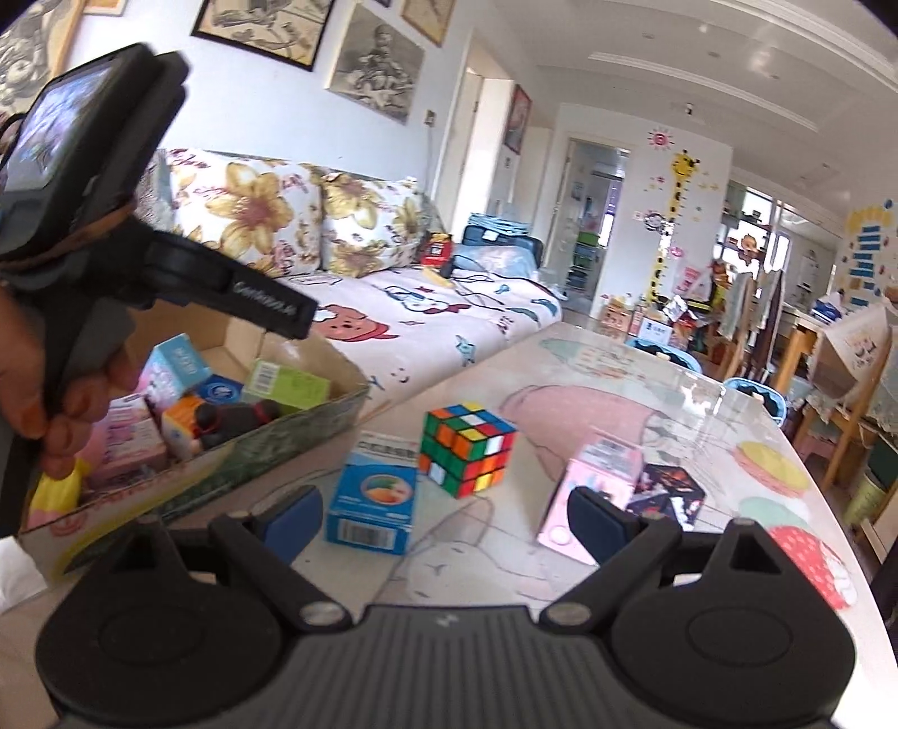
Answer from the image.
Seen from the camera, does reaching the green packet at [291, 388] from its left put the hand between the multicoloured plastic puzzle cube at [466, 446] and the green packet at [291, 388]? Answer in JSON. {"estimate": "no"}
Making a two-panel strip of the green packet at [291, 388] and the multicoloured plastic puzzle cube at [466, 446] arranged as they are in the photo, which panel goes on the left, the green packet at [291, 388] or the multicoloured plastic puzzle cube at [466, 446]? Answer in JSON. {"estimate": "the green packet"}
